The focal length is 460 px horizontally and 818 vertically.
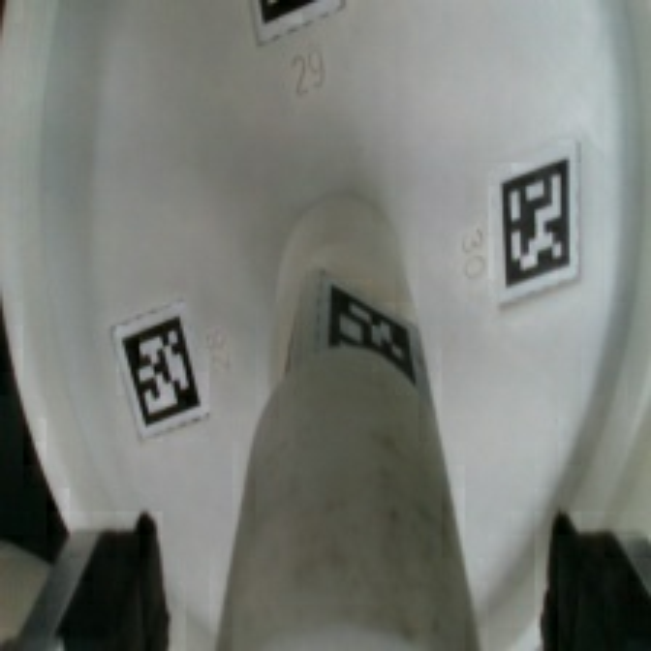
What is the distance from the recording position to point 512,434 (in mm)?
168

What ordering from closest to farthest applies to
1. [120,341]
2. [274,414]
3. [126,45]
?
[274,414] < [126,45] < [120,341]

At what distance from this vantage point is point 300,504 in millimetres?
71

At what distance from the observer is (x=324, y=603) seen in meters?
0.06

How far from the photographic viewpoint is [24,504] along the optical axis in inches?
6.80

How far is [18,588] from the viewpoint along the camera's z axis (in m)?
0.17

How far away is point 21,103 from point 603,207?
0.580ft

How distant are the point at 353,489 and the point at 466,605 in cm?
1.9

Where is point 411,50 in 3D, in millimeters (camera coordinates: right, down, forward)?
(24, -45, 137)

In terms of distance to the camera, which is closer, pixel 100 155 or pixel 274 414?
pixel 274 414

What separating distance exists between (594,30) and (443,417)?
83 millimetres

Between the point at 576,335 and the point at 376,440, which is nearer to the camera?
the point at 376,440

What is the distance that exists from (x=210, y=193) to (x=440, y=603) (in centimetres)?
10.9

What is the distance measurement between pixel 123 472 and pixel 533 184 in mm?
151

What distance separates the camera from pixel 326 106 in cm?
14.1

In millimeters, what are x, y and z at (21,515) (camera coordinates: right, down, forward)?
(-117, 42, 174)

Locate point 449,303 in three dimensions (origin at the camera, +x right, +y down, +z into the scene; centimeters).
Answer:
(4.1, -0.3, 15.7)

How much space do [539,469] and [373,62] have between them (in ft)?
0.34

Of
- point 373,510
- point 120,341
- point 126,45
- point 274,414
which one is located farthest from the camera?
point 120,341

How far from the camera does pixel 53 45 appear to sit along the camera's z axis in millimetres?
133

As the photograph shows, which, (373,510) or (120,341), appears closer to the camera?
(373,510)

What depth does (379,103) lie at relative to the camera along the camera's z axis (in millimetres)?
141

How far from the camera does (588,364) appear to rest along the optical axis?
0.530ft
